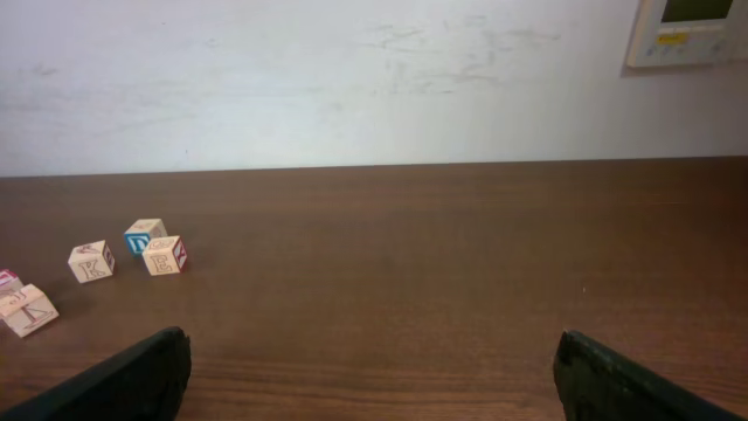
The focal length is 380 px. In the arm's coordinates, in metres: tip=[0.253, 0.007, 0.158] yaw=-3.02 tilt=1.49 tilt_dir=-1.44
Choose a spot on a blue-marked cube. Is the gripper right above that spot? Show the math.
Blue-marked cube: pixel (145, 235)
Going straight down, the gripper lands: below the picture
Offset right in the picture: about -0.269 m
Offset up in the picture: about 0.292 m
Picture right, in the arm's axes = (cos(yaw), sin(yaw)) = (cos(-3.02), sin(-3.02)) = (-0.993, -0.121)
Picture up, in the arm's axes = (-sin(yaw), cos(yaw)) = (0.121, -0.993)
Move = offset right * picture right + offset up * picture up = -0.269 * (-0.993, -0.121) + 0.292 * (0.121, -0.993) = (0.302, -0.257) m
New position = tip + move = (0.253, 0.007) + (0.302, -0.257) = (0.555, -0.250) m
Distance to move = sqrt(0.302^2 + (-0.257)^2) = 0.397 m
Lined up (within 0.02 m)? 0.397 >= 0.02, so no
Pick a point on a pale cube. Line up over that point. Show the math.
Pale cube: pixel (164, 254)
Going straight down, the gripper lands: below the picture
Offset right in the picture: about -0.228 m
Offset up in the picture: about 0.255 m
Picture right, in the arm's axes = (cos(yaw), sin(yaw)) = (cos(-3.02), sin(-3.02)) = (-0.993, -0.121)
Picture up, in the arm's axes = (-sin(yaw), cos(yaw)) = (0.121, -0.993)
Move = offset right * picture right + offset up * picture up = -0.228 * (-0.993, -0.121) + 0.255 * (0.121, -0.993) = (0.257, -0.226) m
New position = tip + move = (0.253, 0.007) + (0.257, -0.226) = (0.510, -0.219) m
Distance to move = sqrt(0.257^2 + (-0.226)^2) = 0.342 m
Already lined up (within 0.02 m)? 0.342 >= 0.02, so no
